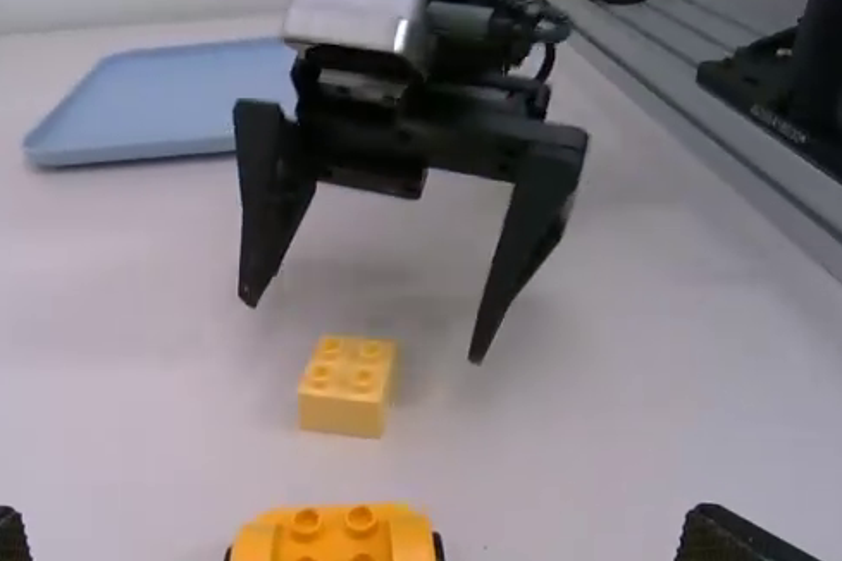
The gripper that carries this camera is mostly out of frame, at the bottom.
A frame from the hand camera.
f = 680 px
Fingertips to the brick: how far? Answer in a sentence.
The brick sits 15.5 centimeters from the gripper's fingertips.
